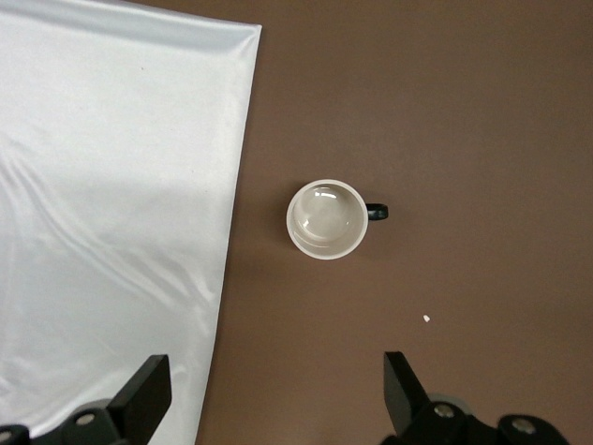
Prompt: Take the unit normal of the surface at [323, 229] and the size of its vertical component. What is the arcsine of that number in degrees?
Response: about 87°

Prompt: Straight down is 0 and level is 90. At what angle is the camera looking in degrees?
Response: about 8°

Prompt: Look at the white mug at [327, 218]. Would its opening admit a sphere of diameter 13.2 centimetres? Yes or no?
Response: no

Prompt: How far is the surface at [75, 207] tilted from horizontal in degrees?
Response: about 1°

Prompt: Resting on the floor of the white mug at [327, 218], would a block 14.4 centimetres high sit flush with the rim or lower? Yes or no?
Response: no

